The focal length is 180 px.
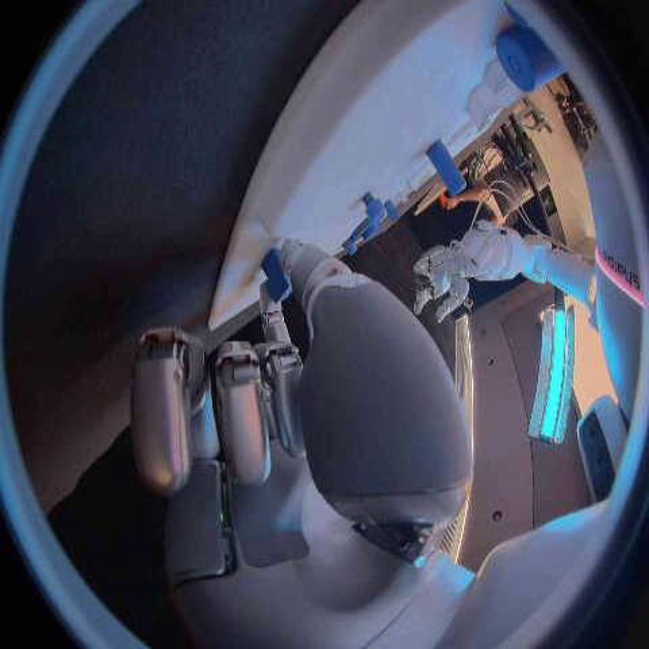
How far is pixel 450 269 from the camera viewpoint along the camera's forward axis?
320 mm

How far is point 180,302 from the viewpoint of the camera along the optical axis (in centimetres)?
8.8

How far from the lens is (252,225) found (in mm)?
75

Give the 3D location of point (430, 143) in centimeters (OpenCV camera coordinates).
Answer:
(8.1, -10.4, 9.2)

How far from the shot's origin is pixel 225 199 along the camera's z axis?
60 millimetres

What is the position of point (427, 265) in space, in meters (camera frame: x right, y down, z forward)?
(0.231, -0.099, 0.340)

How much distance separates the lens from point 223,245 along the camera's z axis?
83 mm

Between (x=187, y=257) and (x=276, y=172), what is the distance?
5.0 centimetres

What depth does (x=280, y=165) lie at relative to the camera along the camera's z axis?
5.3cm

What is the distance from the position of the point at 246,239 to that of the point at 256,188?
0.084ft

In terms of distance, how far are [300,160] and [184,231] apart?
48 mm

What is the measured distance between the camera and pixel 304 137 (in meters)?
0.05

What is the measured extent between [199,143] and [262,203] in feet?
0.10

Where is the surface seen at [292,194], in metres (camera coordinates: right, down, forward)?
(-0.009, -0.036, 0.057)

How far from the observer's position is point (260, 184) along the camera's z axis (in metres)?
0.06

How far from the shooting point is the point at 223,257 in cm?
9.2

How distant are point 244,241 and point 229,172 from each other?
32 mm
